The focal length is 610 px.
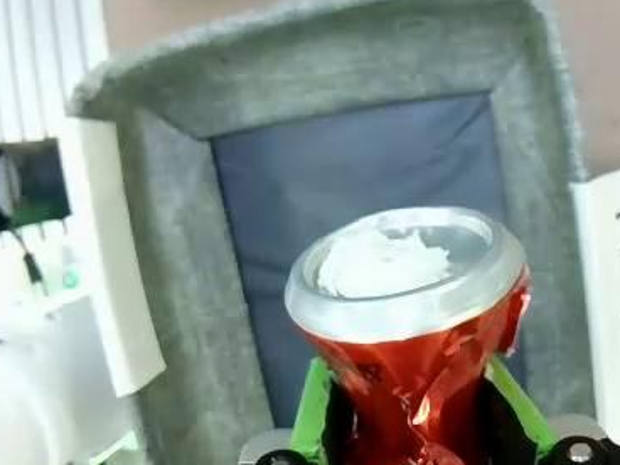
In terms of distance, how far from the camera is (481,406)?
13.2cm

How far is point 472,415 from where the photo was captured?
0.131m

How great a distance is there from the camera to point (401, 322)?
11.9cm

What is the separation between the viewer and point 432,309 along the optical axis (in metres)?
0.119

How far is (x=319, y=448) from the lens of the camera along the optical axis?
0.117m

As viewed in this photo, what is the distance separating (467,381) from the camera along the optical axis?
0.126 metres

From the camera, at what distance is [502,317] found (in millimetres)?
126

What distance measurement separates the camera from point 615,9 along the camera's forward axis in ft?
0.933
